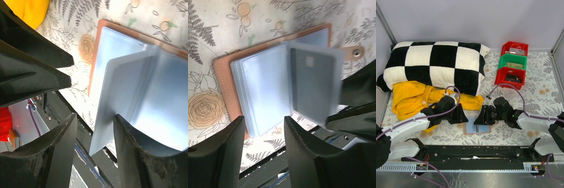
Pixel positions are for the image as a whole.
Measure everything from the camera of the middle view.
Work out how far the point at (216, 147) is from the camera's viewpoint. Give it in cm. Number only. 7.3
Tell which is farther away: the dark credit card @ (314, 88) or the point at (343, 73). point at (343, 73)
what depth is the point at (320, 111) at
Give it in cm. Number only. 18.9
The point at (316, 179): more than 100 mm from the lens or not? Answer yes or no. No.
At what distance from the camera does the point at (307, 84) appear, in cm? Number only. 18.7
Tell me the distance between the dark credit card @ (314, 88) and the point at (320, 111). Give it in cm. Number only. 2.8
